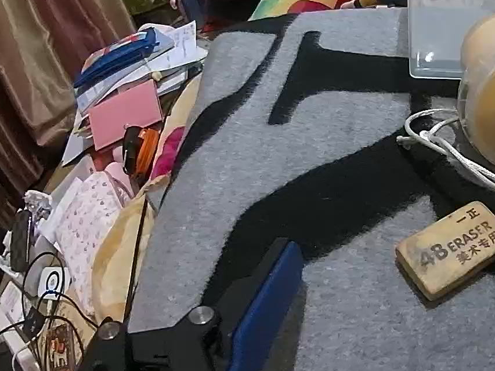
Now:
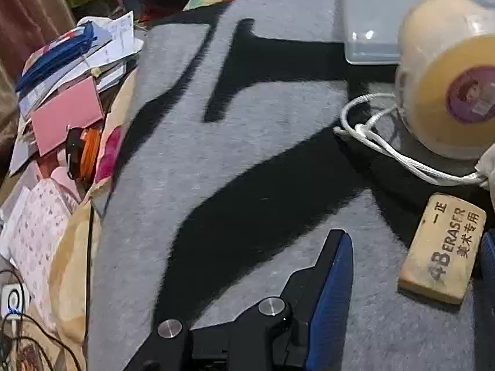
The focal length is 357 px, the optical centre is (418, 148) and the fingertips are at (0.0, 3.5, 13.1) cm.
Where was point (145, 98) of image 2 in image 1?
[210, 99]
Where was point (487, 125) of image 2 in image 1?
out of view
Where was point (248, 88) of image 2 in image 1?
[313, 96]
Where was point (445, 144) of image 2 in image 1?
out of view
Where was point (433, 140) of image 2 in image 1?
[493, 151]
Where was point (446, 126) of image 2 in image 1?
out of view
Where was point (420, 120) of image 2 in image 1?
[481, 131]
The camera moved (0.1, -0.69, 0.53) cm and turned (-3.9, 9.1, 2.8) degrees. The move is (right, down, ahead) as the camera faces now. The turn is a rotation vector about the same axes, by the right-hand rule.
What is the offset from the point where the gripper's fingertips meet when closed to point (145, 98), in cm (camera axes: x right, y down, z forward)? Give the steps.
Match in image 1: (210, 99)
Lens distortion: too large to triangulate
Estimated depth ≈ 16.4 cm
Right of the camera ≈ -16.2 cm
Down from the camera ≈ -3.0 cm
Offset = (right, down, depth) − fingertips = (-16.2, -3.0, 16.4) − (0.0, 3.5, 13.1) = (-16.2, -6.5, 3.3) cm
Would the fingertips close on that exact spot? no
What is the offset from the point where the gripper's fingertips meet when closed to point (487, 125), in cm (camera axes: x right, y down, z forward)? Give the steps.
Match in image 1: out of view, so can't triangulate
Estimated depth ≈ 15.6 cm
Right of the camera = (x − centre x) × depth / focal length = (487 − 418) × 15.6 / 357 = 3.0 cm
Down from the camera = (y − centre y) × depth / focal length = (125 − 148) × 15.6 / 357 = -1.0 cm
Offset = (right, down, depth) − fingertips = (3.0, -1.0, 15.6) − (0.0, 3.5, 13.1) = (3.0, -4.5, 2.5) cm
Would the fingertips close on that exact spot? no
